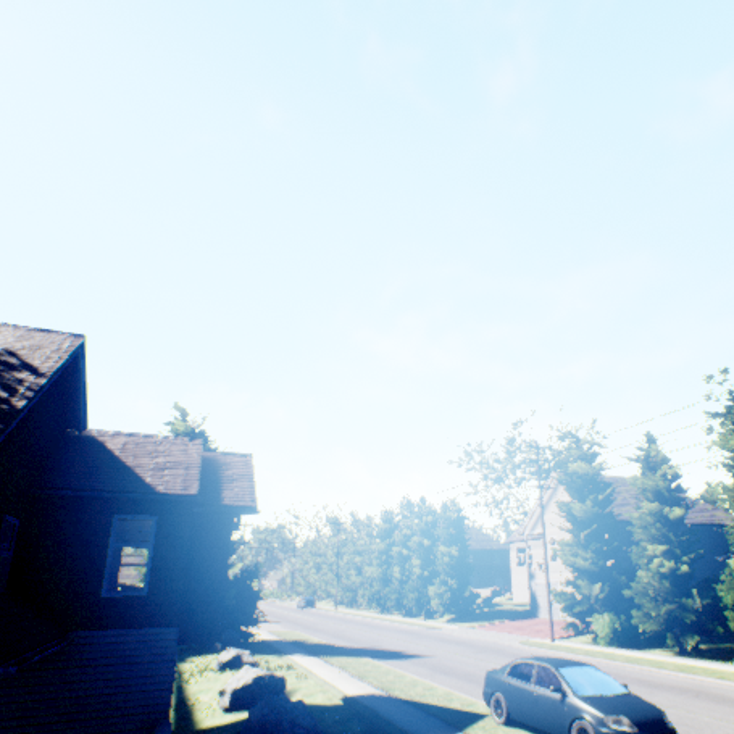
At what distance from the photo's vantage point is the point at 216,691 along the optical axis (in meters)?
19.3

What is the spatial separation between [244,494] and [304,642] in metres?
19.1

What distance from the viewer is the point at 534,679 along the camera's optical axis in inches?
434

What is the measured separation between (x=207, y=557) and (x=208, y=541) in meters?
0.45

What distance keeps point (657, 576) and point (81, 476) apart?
79.9 feet

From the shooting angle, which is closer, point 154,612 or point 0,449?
point 0,449

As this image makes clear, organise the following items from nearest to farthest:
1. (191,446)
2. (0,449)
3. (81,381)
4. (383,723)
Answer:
(0,449)
(383,723)
(81,381)
(191,446)

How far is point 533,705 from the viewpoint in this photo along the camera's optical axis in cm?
1067

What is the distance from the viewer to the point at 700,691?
14.5 m

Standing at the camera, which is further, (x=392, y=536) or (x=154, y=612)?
(x=392, y=536)

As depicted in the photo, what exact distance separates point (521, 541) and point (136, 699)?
4394cm

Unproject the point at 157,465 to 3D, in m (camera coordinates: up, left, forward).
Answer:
(-3.07, 6.13, 15.86)

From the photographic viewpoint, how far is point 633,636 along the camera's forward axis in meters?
24.6

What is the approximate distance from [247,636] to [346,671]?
1409cm

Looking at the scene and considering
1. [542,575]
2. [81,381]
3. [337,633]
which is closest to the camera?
[81,381]

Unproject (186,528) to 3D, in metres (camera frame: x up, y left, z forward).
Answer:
(-4.59, 4.94, 14.53)

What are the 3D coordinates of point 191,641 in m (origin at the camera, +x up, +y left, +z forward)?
(-7.59, 4.75, 13.94)

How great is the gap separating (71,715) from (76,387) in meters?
8.77

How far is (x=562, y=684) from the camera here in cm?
1025

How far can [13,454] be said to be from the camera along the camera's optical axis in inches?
478

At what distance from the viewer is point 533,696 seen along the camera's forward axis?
423 inches

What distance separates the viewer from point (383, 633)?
115 ft

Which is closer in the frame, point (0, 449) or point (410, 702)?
point (0, 449)
